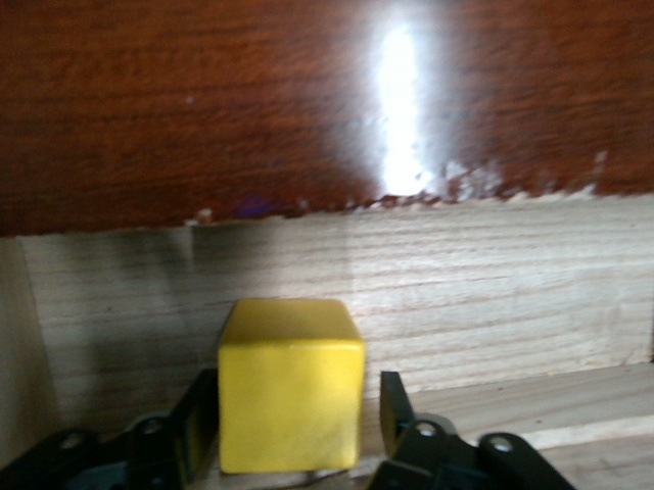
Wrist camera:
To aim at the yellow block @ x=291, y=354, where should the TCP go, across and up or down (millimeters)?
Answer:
Left 2 millimetres; up 28 millimetres.
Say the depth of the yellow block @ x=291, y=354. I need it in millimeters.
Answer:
130 millimetres.
